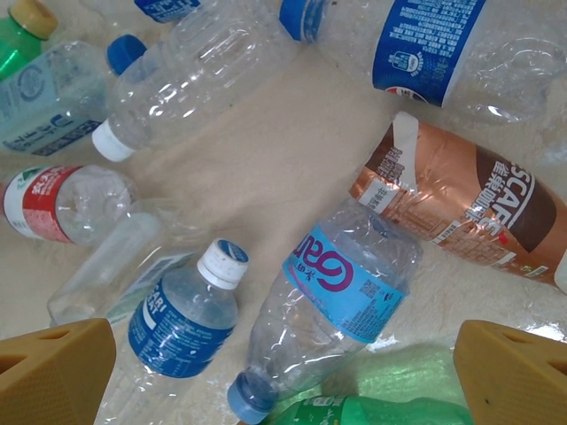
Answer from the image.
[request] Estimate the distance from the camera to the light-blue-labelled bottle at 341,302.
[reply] 194 mm
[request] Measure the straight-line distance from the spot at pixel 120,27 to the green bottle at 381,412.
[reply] 362 mm
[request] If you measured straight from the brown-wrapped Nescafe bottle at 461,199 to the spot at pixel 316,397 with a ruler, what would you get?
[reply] 157 mm
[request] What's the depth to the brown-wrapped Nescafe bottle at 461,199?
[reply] 165 mm
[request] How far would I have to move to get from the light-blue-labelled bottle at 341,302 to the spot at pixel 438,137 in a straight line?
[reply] 100 mm
